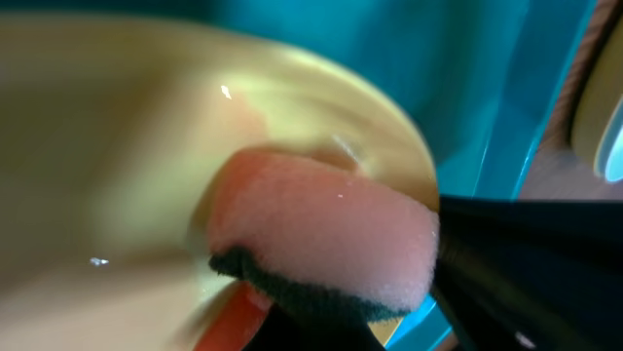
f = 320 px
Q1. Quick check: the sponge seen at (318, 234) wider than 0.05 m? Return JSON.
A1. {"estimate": false}

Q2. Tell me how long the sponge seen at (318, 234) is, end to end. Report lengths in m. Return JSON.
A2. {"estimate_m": 0.050}

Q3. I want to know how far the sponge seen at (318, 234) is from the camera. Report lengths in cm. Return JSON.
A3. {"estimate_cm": 6.0}

